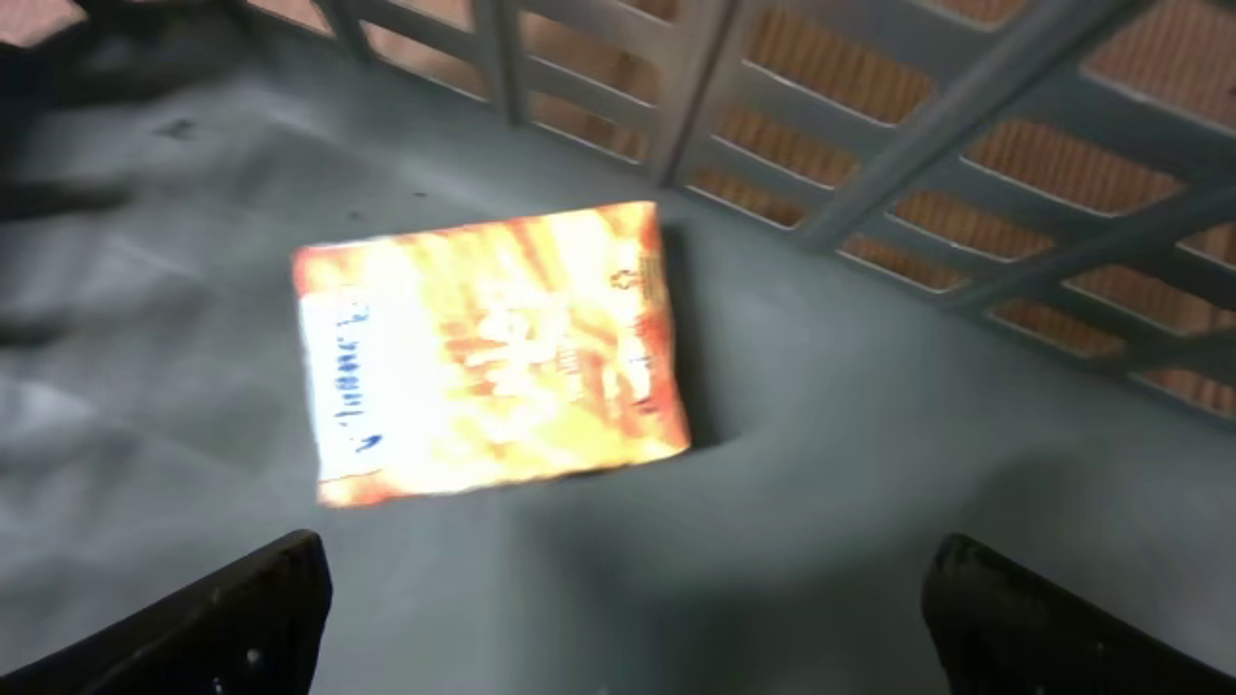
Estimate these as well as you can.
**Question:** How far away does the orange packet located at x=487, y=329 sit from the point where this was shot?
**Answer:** roughly 4.8 inches

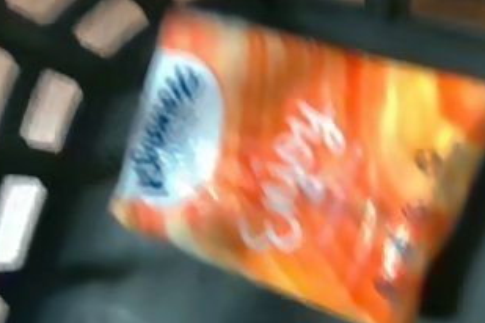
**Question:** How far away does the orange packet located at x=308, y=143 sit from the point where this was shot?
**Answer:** roughly 4.1 inches

